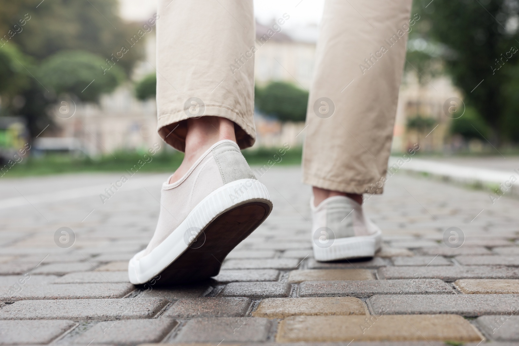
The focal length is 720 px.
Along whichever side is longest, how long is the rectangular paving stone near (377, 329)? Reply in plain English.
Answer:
I'd say 7.6 inches.
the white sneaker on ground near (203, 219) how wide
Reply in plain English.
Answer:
Somewhere near 4.2 inches.
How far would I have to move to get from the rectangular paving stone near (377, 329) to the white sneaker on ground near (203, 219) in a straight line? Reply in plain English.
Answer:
I get 8.6 inches.
